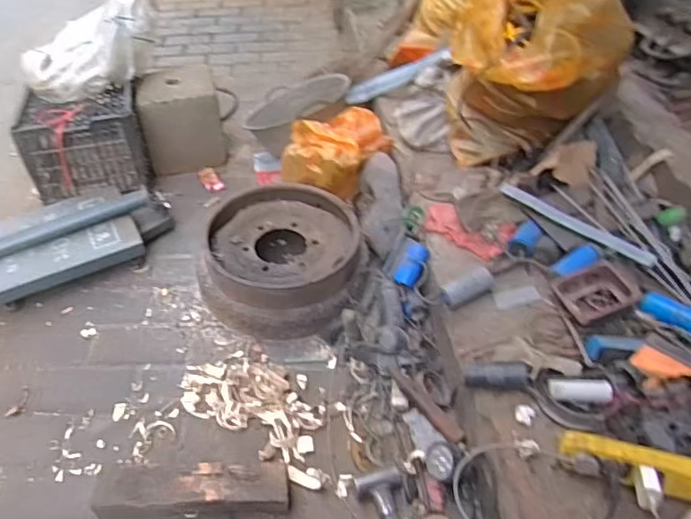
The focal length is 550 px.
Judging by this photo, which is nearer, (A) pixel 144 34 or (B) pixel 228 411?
(B) pixel 228 411

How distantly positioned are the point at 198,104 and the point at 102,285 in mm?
675

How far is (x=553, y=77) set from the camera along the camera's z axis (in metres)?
1.291

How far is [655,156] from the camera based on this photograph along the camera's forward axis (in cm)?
144.6

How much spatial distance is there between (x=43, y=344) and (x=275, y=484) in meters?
0.724

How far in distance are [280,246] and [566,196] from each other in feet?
2.419

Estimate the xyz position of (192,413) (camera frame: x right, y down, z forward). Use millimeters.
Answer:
(-345, 337, 1184)

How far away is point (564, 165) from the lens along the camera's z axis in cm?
142.4

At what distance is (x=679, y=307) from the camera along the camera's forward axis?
1.165 meters

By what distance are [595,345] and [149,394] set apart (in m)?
0.916

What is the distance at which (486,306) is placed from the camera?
48.09 inches

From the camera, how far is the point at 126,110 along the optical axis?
1.570 metres

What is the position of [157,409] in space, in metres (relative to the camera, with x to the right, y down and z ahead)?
(-0.427, 0.334, 1.186)

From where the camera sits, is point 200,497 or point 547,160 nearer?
point 200,497

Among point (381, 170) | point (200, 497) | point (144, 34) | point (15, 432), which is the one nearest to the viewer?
point (200, 497)

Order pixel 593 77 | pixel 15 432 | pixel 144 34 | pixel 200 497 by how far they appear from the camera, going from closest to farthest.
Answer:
pixel 200 497 < pixel 15 432 < pixel 593 77 < pixel 144 34

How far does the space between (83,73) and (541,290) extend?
4.774 ft

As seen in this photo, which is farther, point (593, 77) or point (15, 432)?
point (593, 77)

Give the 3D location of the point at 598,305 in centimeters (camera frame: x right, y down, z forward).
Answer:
(49.2, 9.0, 120.2)

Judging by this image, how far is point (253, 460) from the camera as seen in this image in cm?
110.5

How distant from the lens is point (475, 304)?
1.238 metres

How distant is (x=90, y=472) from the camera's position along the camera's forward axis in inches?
42.38

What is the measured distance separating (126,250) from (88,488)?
0.627m
